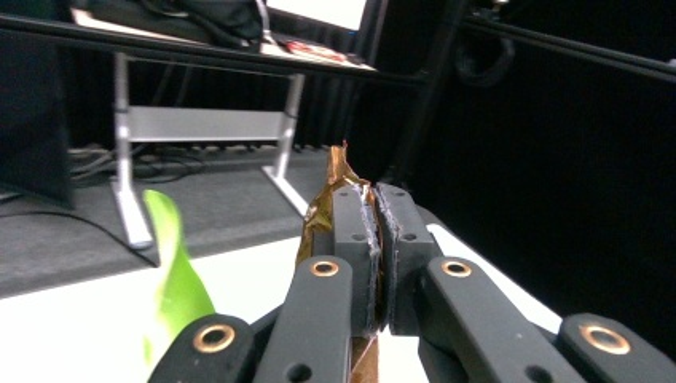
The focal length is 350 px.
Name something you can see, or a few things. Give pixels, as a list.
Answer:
- crinkled brown foil [341, 169]

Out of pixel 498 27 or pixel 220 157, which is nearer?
pixel 498 27

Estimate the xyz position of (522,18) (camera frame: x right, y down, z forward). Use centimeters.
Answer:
(65.1, -60.5, 120.0)

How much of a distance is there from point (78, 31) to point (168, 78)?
2.957ft

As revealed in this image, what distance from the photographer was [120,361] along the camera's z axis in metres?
0.262

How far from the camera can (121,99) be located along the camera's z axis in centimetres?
126.7

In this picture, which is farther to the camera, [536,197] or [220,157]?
[220,157]

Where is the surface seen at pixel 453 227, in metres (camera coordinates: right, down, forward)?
(0.527, 0.164, 1.551)

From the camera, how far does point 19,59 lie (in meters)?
0.927

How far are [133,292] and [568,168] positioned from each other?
4.257 ft

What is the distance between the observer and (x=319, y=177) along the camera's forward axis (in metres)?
2.130

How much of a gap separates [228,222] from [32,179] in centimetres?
68.8

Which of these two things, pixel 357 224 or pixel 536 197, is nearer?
pixel 357 224

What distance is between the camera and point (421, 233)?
0.082m

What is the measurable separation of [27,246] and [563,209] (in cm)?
182.2

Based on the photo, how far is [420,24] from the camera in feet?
4.366

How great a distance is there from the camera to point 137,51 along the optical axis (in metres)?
0.813

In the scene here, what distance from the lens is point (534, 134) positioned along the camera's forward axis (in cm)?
122.9
